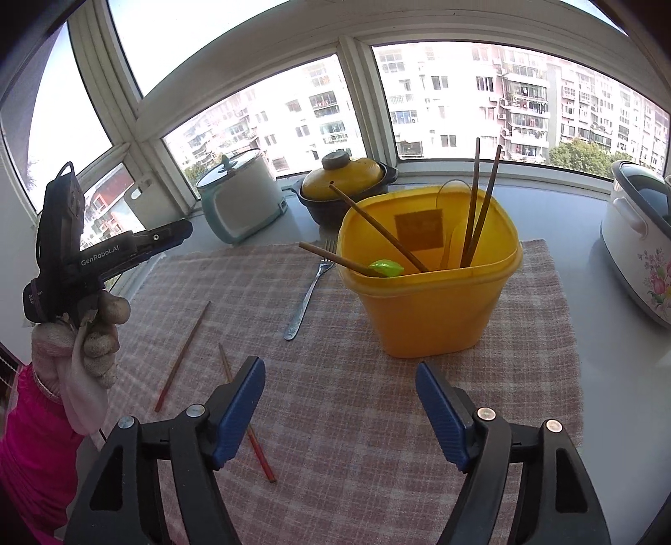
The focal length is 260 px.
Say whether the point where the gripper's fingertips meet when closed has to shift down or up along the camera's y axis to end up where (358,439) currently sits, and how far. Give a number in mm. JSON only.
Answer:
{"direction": "down", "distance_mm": 112}

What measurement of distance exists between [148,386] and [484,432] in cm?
48.9

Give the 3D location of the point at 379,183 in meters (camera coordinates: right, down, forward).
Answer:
(0.066, -0.173, 0.383)

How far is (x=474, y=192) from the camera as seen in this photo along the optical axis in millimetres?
200

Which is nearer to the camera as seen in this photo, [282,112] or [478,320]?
[478,320]

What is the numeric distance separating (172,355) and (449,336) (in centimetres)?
42.5

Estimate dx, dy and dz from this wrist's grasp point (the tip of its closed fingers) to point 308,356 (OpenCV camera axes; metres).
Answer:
(-0.037, 0.042, 0.180)

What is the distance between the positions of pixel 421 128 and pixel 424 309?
1.551 feet

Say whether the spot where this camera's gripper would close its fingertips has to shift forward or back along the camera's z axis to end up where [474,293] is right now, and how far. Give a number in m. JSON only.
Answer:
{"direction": "forward", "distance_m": 0.037}

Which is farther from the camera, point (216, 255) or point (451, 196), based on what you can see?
point (216, 255)

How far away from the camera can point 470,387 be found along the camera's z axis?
22.6 cm

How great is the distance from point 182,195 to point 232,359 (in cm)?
71.2

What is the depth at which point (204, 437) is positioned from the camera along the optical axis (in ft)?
0.21

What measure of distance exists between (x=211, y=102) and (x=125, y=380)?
681mm

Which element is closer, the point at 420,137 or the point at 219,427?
the point at 219,427

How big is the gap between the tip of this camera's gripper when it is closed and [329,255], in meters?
0.07

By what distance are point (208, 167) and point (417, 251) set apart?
735mm

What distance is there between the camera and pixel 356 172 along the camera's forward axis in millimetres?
394

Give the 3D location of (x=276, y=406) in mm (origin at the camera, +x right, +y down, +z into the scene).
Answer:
(-72, 134, 276)

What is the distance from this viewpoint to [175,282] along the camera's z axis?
1.711ft

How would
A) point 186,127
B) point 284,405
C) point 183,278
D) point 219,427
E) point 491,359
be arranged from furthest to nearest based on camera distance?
point 186,127 > point 183,278 > point 284,405 > point 491,359 > point 219,427

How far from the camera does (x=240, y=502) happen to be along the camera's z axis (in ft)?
0.66

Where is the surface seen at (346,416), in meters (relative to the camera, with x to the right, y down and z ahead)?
(0.009, 0.131, 0.248)

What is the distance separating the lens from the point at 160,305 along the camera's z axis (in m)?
0.48

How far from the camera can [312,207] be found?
1.368 ft

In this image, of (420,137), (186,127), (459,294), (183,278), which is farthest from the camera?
(186,127)

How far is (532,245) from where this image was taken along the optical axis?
1.015 feet
